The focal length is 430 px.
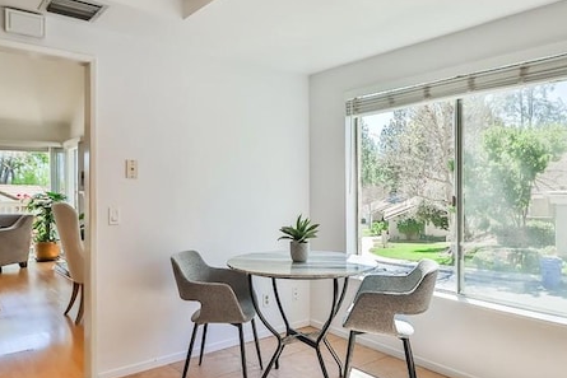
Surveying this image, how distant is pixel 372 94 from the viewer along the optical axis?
3451 millimetres

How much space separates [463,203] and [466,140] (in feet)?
1.38

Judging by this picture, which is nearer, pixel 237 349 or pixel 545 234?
pixel 545 234

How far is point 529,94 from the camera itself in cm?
269

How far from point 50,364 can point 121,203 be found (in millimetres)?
1312

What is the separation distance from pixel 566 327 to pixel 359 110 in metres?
2.02

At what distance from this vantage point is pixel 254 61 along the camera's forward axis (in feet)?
11.5

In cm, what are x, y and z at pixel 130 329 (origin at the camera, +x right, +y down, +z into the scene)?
(-103, 95, 284)

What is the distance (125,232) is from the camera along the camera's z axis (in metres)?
2.82

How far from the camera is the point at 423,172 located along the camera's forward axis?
10.6 feet

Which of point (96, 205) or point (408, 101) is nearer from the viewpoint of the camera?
point (96, 205)

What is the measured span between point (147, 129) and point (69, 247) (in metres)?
1.56

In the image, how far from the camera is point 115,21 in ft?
8.51

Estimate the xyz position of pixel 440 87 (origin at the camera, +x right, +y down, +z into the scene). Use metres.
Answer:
(1.05, -0.69, 3.02)

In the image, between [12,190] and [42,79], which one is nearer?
[42,79]

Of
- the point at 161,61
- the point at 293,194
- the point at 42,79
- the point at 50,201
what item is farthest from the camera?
the point at 50,201

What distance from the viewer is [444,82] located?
300 centimetres

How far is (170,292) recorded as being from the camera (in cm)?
302

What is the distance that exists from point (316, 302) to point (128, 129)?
2223mm

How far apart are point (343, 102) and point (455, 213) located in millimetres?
1304

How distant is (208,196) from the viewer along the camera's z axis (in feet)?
10.7

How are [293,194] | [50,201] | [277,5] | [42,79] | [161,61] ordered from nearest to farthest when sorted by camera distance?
[277,5]
[161,61]
[293,194]
[42,79]
[50,201]

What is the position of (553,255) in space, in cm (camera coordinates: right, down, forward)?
(156, 39, 258)
